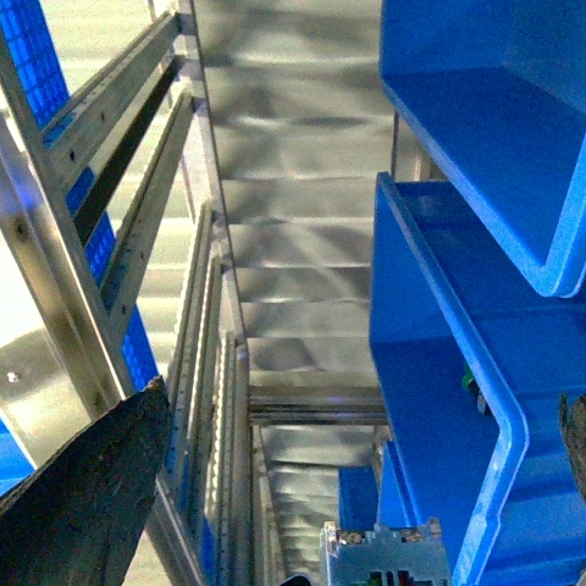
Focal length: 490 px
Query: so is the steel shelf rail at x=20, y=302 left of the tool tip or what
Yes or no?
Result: yes
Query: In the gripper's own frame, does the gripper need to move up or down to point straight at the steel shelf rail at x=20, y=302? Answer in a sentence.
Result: To aim directly at the steel shelf rail at x=20, y=302, the end effector must shift, in its own frame, down.
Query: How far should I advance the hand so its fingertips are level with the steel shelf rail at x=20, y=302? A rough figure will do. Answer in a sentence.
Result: For the fingertips to be even with the steel shelf rail at x=20, y=302, the arm must advance 21 cm.
